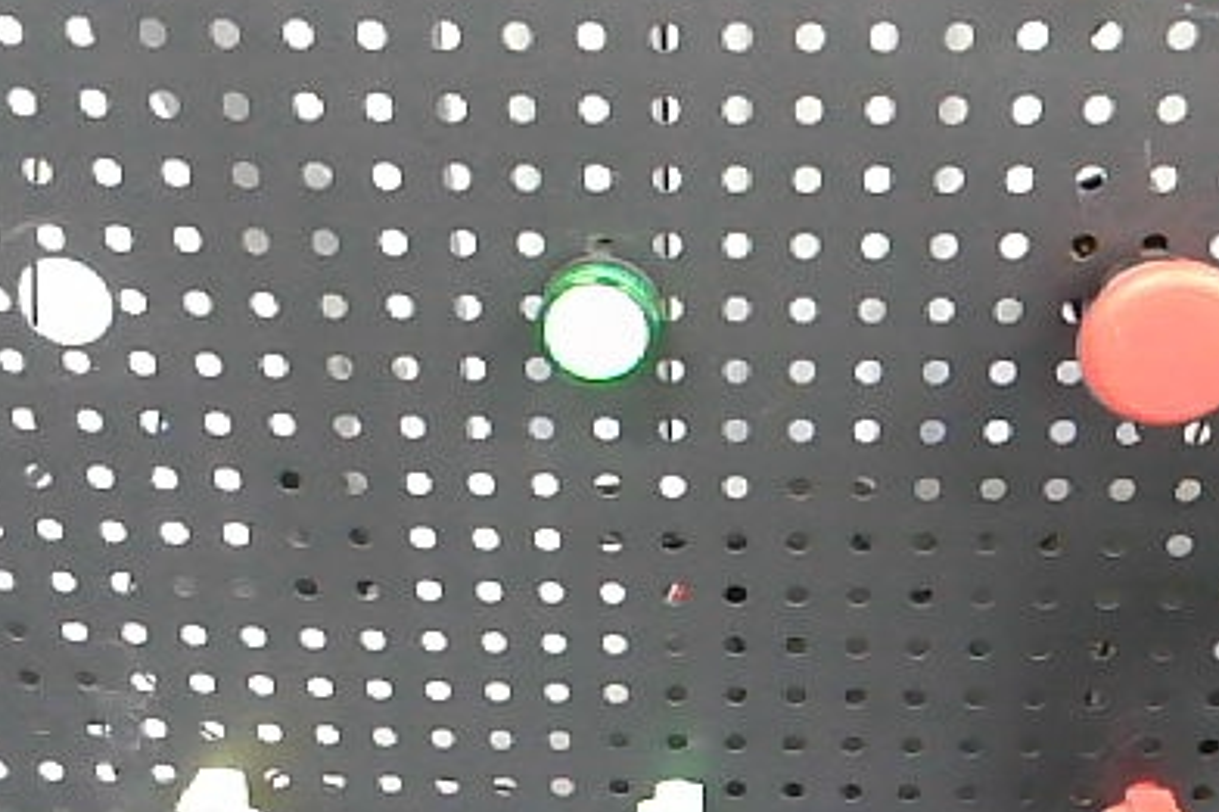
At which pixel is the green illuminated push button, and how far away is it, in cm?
(601, 322), 34.6 cm
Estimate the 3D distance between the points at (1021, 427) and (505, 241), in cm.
13.0
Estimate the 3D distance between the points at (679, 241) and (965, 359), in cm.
7.3
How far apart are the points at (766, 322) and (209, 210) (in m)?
0.130
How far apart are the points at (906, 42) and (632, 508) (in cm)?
13.1
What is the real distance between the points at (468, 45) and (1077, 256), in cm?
14.4
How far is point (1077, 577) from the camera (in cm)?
38.6
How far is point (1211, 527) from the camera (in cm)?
38.1
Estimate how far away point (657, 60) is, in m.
0.333
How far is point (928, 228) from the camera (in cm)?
34.6
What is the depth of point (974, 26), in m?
0.327
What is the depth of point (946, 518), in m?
0.380
